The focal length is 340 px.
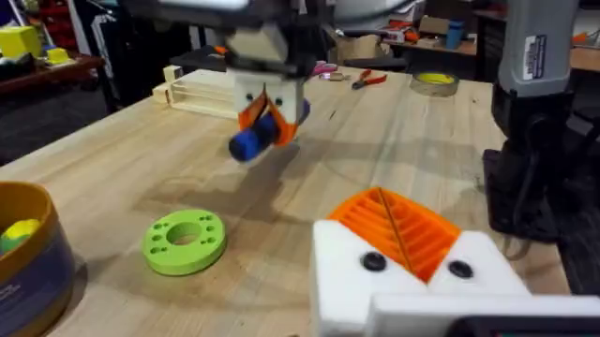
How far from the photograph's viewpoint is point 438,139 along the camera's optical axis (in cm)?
60.4

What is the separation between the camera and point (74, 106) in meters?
3.04

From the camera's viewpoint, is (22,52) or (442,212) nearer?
(442,212)

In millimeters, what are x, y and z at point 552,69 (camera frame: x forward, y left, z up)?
(347, -260, 104)

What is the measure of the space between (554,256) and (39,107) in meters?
3.76

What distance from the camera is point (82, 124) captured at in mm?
2698

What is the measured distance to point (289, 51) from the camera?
351 millimetres

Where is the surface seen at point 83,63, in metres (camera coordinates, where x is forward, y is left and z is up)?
(1.383, 0.866, 0.442)

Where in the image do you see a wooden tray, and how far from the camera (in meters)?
[202, 92], 0.700 meters

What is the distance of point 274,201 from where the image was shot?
45.7cm

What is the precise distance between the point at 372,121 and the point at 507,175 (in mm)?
278

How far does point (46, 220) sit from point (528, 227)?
19.43 inches

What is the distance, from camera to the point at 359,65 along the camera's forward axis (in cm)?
126.7

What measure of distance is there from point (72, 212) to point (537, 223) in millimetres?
578

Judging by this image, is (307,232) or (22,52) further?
(22,52)

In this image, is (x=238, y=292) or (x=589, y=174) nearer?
(x=238, y=292)

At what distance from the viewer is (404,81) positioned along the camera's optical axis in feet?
2.81

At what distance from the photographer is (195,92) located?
27.82 inches
